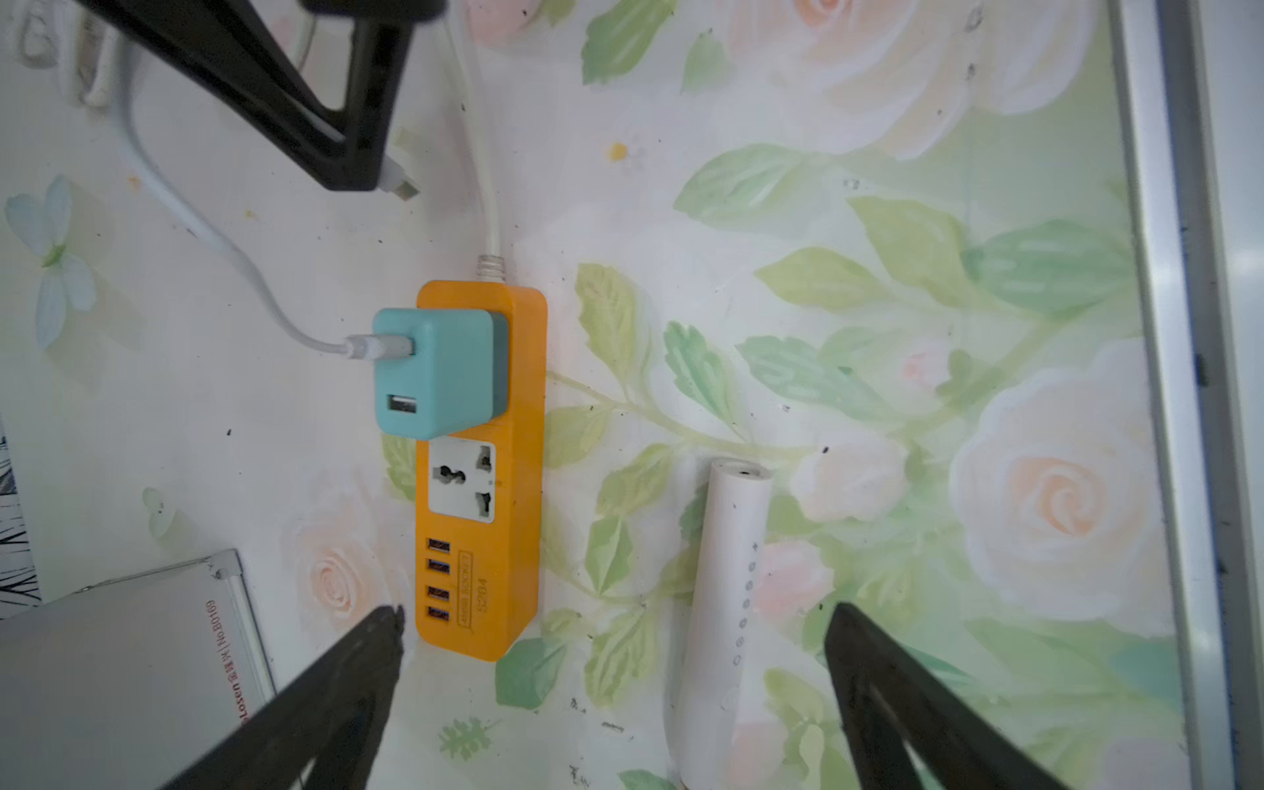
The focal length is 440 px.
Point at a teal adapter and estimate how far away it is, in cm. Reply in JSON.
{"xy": [441, 390], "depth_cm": 14.8}
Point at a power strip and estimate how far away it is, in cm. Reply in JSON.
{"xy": [480, 467], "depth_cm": 19.7}
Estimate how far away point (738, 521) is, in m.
0.171
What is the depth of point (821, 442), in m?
0.183
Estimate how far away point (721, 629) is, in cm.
18.0
